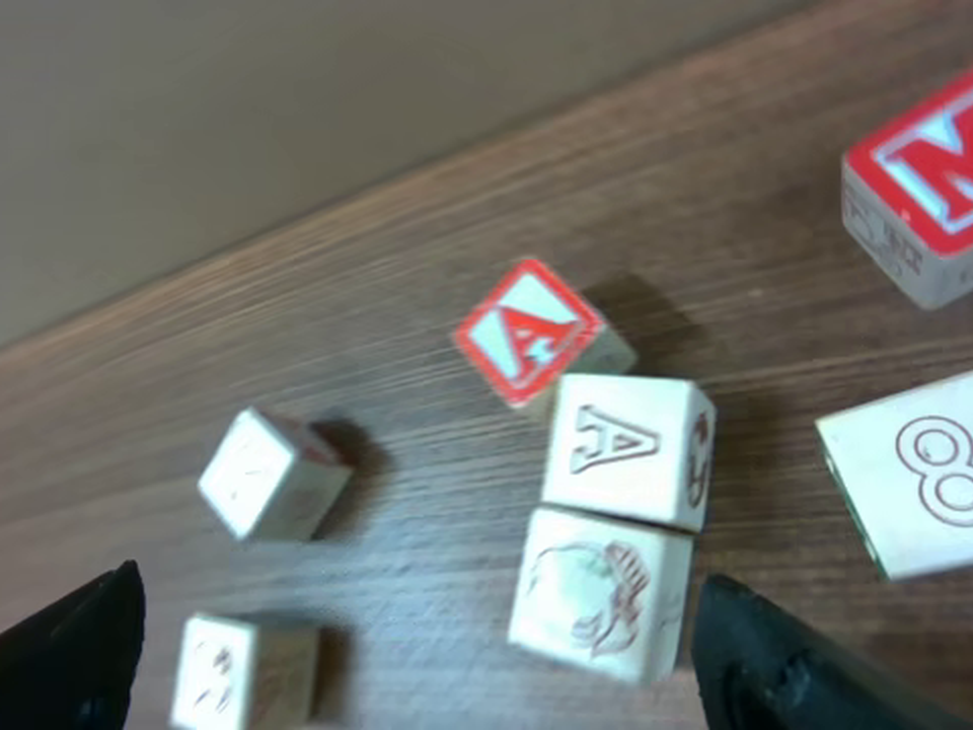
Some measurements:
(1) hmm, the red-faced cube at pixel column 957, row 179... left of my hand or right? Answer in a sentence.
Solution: Measured against the claw, the red-faced cube at pixel column 957, row 179 lies right.
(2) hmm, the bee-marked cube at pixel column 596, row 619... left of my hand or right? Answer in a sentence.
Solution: Measured against the claw, the bee-marked cube at pixel column 596, row 619 lies right.
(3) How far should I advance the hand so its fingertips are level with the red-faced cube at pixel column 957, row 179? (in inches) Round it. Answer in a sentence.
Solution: Projected onto the approach axis, the distance from the fingertips to the red-faced cube at pixel column 957, row 179 comes to 2 inches.
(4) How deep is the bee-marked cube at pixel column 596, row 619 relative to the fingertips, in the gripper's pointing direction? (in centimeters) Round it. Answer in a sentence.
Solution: The bee-marked cube at pixel column 596, row 619 lies ahead of the gripper tips, along the gripper axis, by 3 centimeters.
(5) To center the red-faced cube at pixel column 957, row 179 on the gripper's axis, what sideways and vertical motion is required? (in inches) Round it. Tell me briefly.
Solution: Move the gripper 4 inches right and 2 inches up.
